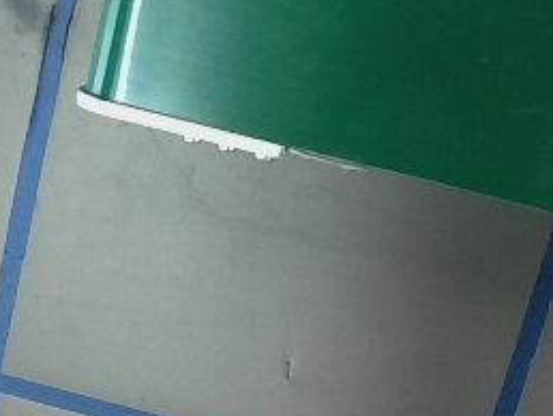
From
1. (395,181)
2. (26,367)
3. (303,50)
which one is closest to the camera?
(303,50)

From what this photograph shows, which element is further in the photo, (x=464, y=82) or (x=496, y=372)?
(x=496, y=372)

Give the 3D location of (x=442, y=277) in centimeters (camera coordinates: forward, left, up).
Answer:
(46.4, -7.6, -3.1)

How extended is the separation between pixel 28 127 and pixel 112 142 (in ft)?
0.129

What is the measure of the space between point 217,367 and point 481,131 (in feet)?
0.606

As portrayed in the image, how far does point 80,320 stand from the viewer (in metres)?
0.477

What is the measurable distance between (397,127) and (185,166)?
12.0 centimetres

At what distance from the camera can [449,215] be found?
0.455m

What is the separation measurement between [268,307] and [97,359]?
0.087 meters

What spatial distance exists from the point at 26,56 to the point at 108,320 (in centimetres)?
13.1

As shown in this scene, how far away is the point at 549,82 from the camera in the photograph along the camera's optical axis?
0.364 metres

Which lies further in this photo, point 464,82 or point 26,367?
point 26,367

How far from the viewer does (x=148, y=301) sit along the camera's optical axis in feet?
1.552

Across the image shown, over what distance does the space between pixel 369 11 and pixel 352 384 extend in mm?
197

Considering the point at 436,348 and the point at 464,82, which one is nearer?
the point at 464,82

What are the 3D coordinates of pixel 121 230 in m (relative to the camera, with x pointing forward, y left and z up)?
(0.463, 0.072, -0.010)

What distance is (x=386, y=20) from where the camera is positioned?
1.180ft

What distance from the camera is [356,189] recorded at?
17.82 inches

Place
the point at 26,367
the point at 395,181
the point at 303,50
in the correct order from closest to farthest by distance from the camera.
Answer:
the point at 303,50, the point at 395,181, the point at 26,367

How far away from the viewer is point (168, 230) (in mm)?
462

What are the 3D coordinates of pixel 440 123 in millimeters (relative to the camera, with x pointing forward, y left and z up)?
(369, -61, 32)

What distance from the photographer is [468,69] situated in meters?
0.364

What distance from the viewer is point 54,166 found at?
45.5 centimetres
